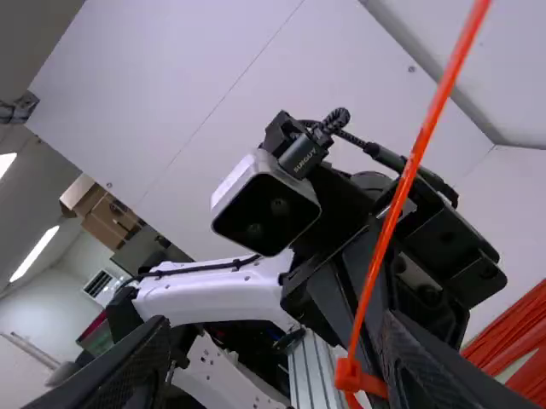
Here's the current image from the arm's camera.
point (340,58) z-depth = 80.6cm
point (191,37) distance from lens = 78.2cm
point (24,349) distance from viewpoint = 371.7cm
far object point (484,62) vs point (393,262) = point (484,62)
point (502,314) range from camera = 52.8cm
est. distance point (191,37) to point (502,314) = 83.8cm
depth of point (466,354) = 53.2cm
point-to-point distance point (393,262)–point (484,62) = 72.9cm
